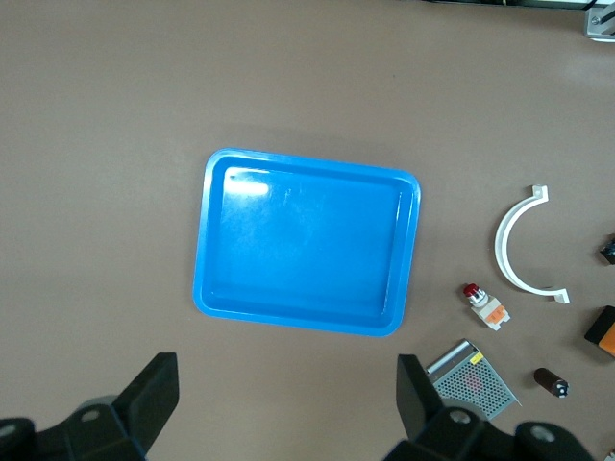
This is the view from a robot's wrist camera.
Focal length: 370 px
How far does the blue tray @ column 306, row 239 lie from the point of view of this shot? (in centimetres) A rough figure will do.
Answer:
Approx. 61 cm
Wrist camera view: which way, up or down, to aim the gripper at the blue tray @ column 306, row 239?
Answer:
Up
